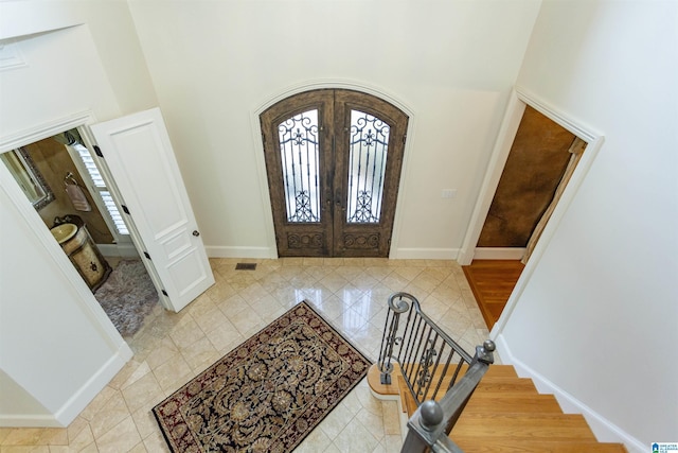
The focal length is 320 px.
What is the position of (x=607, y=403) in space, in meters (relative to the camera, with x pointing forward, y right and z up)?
(2.08, 1.77, -1.17)

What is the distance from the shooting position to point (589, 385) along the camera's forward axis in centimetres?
223

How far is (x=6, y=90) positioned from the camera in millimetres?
2082

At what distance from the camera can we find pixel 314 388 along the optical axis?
10.0 ft

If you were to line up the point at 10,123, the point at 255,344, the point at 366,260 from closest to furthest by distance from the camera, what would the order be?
the point at 10,123 < the point at 255,344 < the point at 366,260

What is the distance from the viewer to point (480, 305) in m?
3.94

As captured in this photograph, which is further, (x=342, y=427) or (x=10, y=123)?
(x=342, y=427)

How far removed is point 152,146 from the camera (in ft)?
10.1

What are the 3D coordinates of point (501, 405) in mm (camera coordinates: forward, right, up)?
(2367, 1218, -1341)

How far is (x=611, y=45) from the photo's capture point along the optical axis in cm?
209

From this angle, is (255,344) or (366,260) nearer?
(255,344)

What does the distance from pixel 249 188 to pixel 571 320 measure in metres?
3.52

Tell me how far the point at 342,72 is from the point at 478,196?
2274 millimetres

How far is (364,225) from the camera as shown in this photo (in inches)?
171

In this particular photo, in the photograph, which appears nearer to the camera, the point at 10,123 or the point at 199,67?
the point at 10,123

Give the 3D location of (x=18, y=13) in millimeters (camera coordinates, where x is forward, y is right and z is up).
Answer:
(2023, -2052, 1363)

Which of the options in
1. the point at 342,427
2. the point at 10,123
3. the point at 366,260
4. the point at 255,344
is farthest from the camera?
the point at 366,260

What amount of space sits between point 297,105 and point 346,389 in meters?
2.95

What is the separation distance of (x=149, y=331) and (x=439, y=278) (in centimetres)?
362

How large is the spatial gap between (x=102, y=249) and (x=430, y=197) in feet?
15.4

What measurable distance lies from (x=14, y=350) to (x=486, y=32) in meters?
4.73

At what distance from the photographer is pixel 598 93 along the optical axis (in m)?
2.20

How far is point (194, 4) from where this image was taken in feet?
9.48
